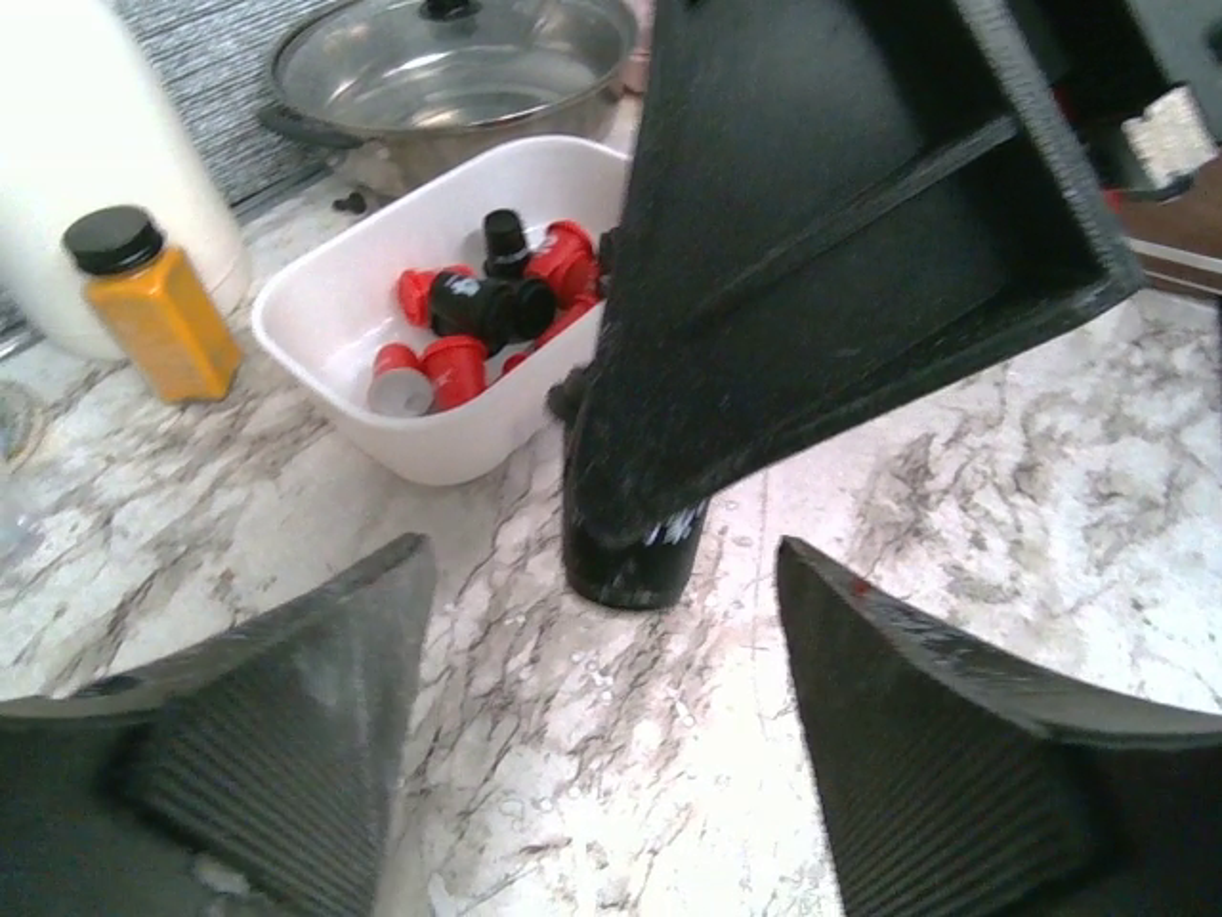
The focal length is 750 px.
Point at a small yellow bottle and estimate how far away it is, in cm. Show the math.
Position in the image: (146, 291)
Edges: (112, 335), (197, 276)
Apparent size = √((197 − 112)² + (335 − 276)²) = 103 px
True size ≈ 5.2 cm
Distance = focal length × true size ÷ apparent size = 750 × 5.2 ÷ 103 = 37.9 cm
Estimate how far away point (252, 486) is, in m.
0.394
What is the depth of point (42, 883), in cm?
5.4
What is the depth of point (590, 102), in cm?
50.4
